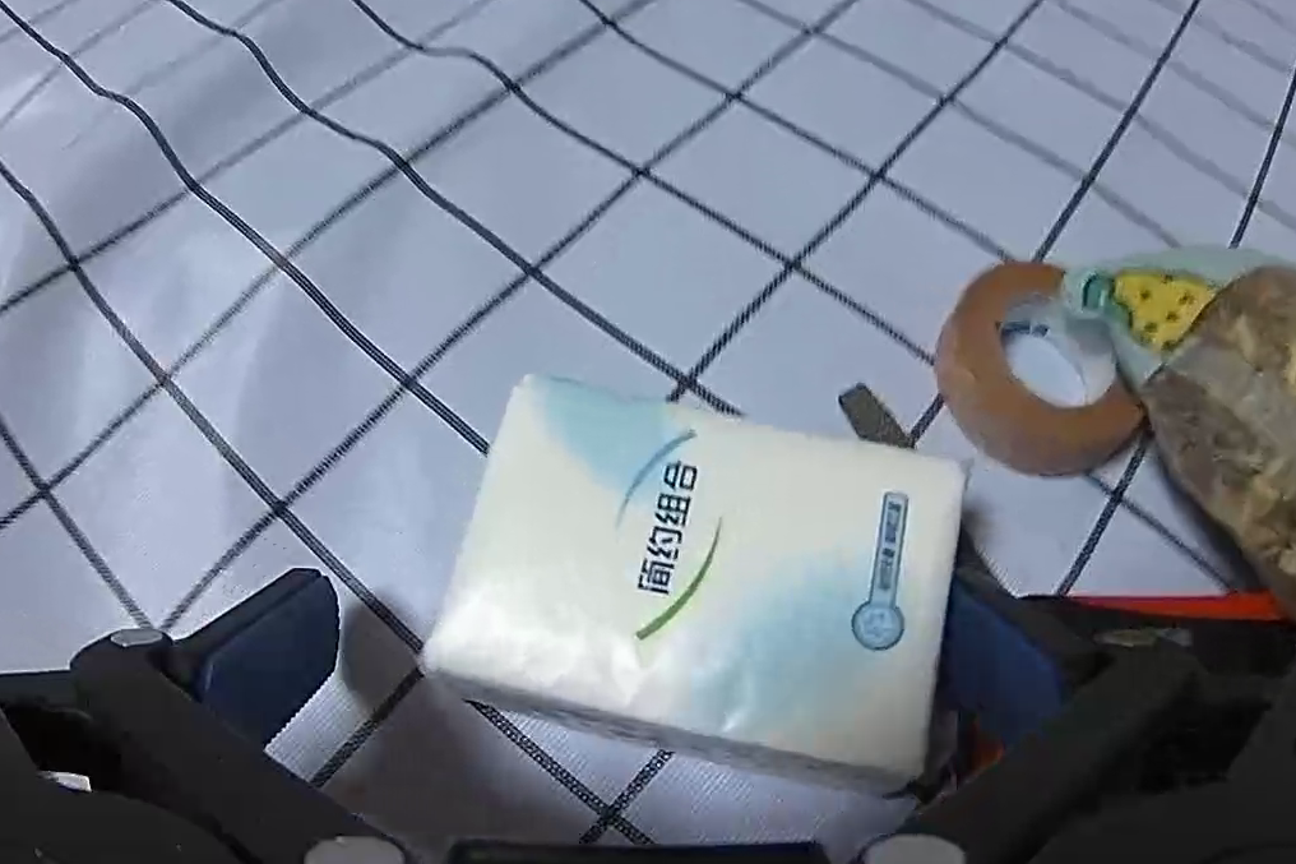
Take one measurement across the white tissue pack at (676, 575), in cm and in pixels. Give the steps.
Physical span: about 6.7 cm
Opposite edges: (467, 532), (940, 631)
Apparent span = sqrt((940 - 467)^2 + (631 - 532)^2) = 483 px
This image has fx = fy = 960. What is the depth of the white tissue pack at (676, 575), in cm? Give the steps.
Depth = focal length * physical span / apparent span = 960 * 6.7 / 483 = 13.3 cm
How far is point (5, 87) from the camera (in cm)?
22.4
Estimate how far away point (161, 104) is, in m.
0.211
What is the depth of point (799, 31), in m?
0.235
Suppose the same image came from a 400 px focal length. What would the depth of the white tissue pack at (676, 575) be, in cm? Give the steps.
Depth = focal length * physical span / apparent span = 400 * 6.7 / 483 = 5.5 cm
